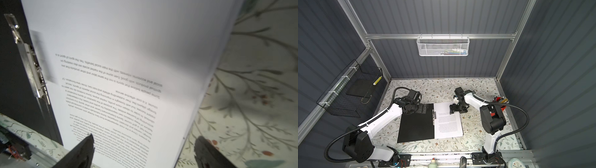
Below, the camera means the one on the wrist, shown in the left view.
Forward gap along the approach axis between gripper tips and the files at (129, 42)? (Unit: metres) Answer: 0.052m forward.
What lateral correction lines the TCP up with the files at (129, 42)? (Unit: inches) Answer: Roughly 0.6in left.
